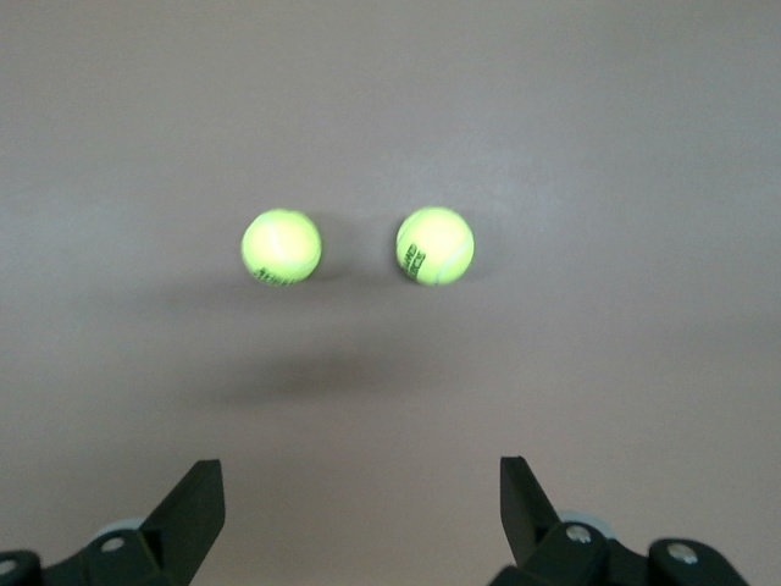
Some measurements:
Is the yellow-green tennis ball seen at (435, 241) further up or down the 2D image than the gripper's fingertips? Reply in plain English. The yellow-green tennis ball seen at (435, 241) is further up in the 2D image.
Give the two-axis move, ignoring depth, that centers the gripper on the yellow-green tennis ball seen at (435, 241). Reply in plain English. The in-plane displacement between the gripper axis and the yellow-green tennis ball seen at (435, 241) amounts to 48mm to the right and 77mm up.
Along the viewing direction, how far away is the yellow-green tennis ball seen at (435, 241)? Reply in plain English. The range from the camera to the yellow-green tennis ball seen at (435, 241) is 399mm.
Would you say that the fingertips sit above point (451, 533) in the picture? Yes.
